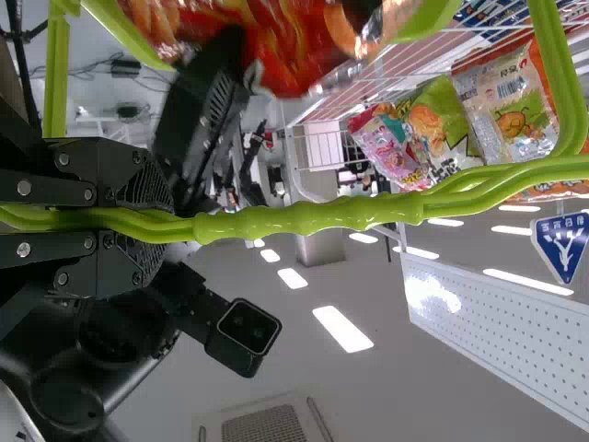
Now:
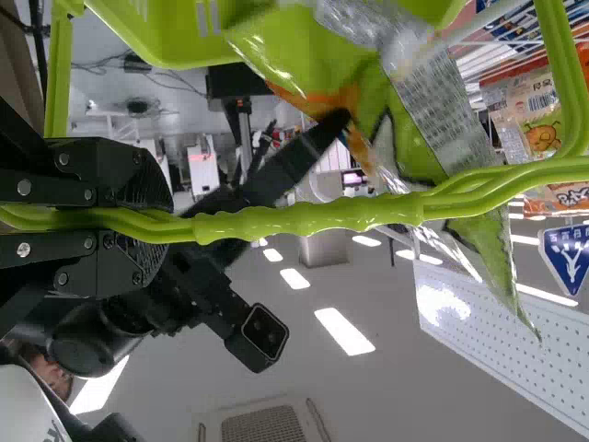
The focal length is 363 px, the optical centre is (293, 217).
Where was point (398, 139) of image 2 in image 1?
moved
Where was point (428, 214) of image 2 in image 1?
moved
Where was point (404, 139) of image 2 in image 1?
moved
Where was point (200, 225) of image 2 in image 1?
moved
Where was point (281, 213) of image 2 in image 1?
moved
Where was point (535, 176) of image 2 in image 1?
moved
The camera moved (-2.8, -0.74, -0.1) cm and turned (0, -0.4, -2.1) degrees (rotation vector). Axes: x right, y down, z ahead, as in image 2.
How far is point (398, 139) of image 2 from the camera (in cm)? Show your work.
Match in image 1: it moved, so can't triangulate
Depth by eye ≈ 18.5 cm
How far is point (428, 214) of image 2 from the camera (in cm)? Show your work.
Match in image 1: it moved, so can't triangulate
Depth by eye ≈ 14.4 cm
